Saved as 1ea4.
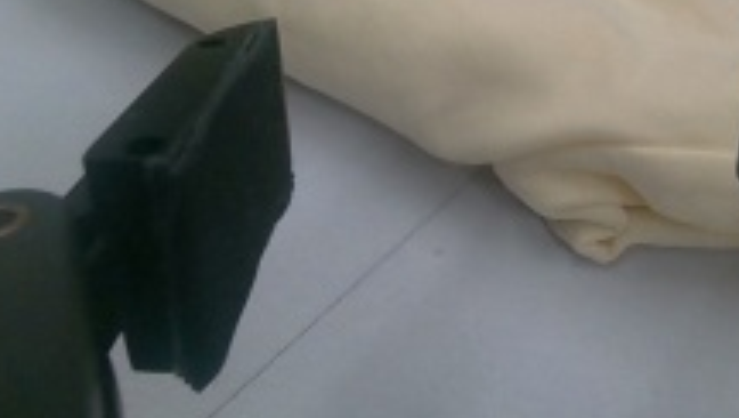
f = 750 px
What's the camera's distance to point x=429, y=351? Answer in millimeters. approximately 176 mm
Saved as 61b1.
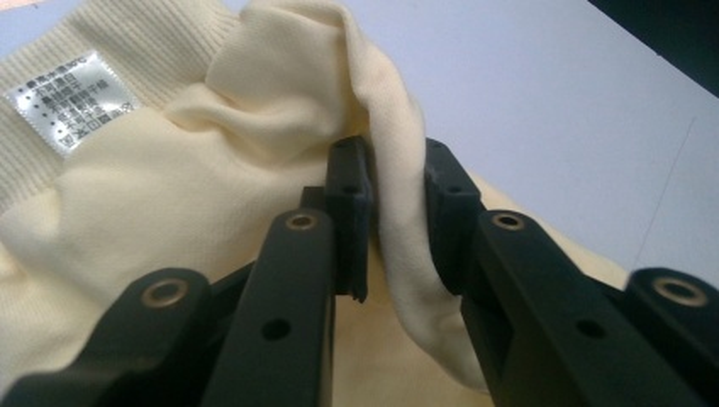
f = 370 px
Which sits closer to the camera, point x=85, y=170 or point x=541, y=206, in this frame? point x=85, y=170
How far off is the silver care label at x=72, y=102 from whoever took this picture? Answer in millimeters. approximately 136 mm
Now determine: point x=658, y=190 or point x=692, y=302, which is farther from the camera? point x=658, y=190
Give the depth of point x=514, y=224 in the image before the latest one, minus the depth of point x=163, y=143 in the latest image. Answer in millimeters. 68 mm
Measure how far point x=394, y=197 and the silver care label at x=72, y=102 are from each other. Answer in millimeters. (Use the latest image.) approximately 128 mm
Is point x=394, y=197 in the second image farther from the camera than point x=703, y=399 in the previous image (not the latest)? no
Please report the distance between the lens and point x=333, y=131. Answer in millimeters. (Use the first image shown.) approximately 204 mm
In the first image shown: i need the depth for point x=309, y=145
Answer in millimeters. approximately 201 mm
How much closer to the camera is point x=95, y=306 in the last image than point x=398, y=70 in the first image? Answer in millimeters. 72 mm
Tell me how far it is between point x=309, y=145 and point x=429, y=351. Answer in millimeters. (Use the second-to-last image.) approximately 63 mm
